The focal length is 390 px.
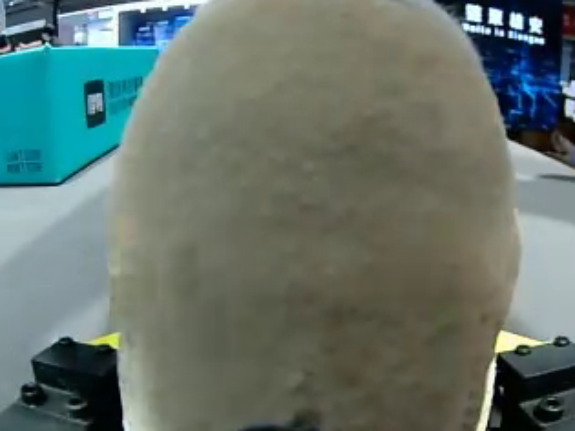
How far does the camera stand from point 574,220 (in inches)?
10.10

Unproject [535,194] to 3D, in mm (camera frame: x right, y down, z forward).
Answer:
(238, -16, 316)

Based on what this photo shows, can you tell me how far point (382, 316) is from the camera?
51 mm

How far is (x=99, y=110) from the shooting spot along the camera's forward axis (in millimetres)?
435

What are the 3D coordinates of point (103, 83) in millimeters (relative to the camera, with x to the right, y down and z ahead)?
(-241, -163, 436)

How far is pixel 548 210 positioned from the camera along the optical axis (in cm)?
27.7

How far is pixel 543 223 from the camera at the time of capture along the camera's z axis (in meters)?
0.26

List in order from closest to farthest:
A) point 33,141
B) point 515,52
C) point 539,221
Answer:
point 539,221
point 33,141
point 515,52

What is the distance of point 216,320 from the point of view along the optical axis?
0.05 m

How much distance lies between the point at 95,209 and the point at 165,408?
11.13 inches

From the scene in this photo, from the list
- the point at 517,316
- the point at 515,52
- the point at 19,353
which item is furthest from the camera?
the point at 515,52

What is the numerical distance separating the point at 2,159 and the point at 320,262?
17.06 inches

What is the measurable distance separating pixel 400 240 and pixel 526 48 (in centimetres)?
301.6

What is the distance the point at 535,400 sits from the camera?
0.06 metres

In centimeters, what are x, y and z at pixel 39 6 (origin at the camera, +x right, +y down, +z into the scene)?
(-359.8, -277.7, 399.7)

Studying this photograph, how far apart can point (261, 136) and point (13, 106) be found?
0.40 m

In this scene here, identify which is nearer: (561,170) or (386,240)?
(386,240)

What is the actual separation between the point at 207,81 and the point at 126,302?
0.119 ft

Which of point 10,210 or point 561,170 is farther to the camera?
point 561,170

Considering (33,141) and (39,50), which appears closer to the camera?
(39,50)

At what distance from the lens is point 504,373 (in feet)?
0.24

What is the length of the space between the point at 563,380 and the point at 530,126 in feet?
10.31

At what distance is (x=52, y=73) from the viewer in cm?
31.5
